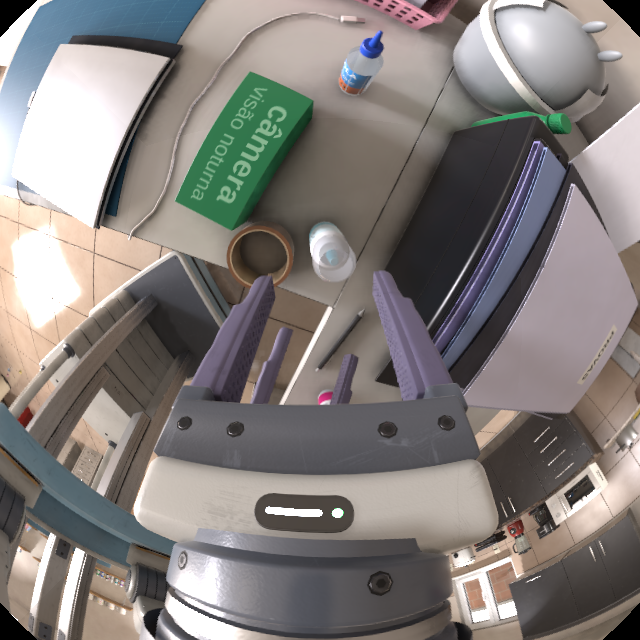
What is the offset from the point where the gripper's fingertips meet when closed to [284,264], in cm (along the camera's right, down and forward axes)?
(-5.0, -5.1, 17.2)

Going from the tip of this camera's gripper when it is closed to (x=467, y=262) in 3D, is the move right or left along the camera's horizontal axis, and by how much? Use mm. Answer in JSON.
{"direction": "right", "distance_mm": 120}

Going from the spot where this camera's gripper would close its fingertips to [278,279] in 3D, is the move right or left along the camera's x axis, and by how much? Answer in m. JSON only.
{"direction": "left", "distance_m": 0.052}

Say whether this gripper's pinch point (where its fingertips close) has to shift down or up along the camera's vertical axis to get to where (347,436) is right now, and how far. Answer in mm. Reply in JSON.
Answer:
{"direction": "down", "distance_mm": 50}

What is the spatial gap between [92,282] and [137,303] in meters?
0.611

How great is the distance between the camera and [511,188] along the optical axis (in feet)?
0.478

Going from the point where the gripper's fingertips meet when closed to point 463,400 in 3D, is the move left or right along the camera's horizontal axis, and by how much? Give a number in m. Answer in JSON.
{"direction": "right", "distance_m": 0.043}

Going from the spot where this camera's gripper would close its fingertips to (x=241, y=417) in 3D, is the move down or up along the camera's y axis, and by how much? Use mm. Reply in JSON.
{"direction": "down", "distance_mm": 48}

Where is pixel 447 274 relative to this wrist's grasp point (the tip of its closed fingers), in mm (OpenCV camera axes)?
(111, -17, 40)

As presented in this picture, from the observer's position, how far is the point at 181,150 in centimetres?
24.9

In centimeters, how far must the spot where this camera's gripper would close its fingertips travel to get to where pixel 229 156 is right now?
16.8

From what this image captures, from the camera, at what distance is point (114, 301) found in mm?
785

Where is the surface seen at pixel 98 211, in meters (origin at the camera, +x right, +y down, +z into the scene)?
(-0.317, -0.155, 0.248)

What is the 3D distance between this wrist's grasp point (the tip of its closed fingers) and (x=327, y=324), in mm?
224

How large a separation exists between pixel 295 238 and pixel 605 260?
14.63 inches

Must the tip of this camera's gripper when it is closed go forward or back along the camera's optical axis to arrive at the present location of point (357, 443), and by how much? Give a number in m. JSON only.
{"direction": "back", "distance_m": 0.114}

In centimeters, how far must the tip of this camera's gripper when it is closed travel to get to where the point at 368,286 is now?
20.7

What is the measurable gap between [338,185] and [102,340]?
78.6 centimetres

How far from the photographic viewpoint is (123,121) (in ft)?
0.629

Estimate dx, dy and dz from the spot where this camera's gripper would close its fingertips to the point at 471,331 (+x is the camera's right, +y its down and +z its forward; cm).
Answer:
(11.5, 3.2, 0.8)
